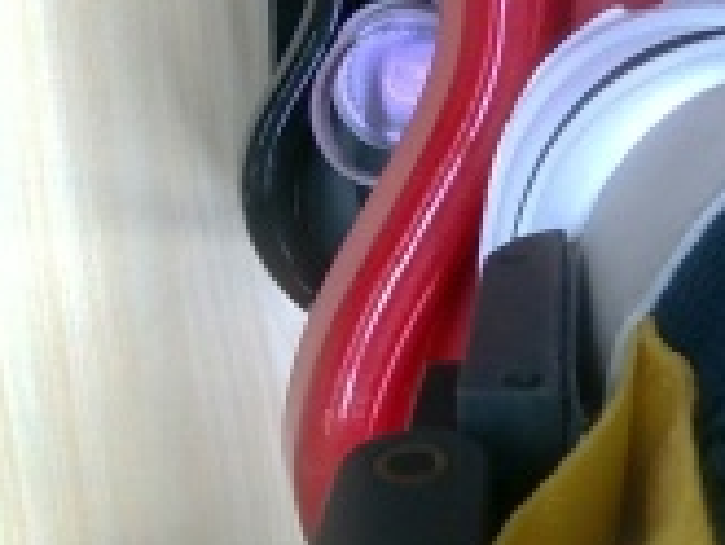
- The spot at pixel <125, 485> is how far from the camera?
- 50.7 cm
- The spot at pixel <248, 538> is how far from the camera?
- 52.5 cm
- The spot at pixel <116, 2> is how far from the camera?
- 44.0 cm
